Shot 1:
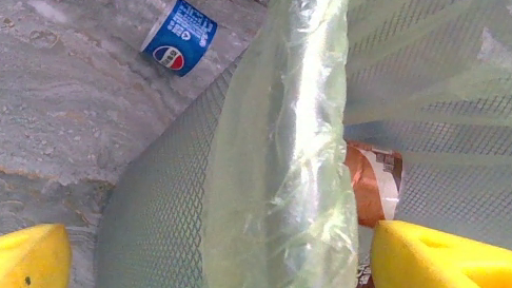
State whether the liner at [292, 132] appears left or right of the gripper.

right

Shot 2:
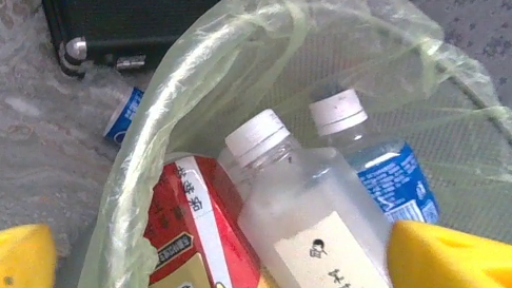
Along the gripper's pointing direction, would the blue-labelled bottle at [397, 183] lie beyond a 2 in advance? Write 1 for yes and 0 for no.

1

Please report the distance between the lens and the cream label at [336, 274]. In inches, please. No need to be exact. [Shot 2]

7

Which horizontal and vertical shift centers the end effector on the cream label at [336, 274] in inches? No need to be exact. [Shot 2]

right by 2 and down by 3

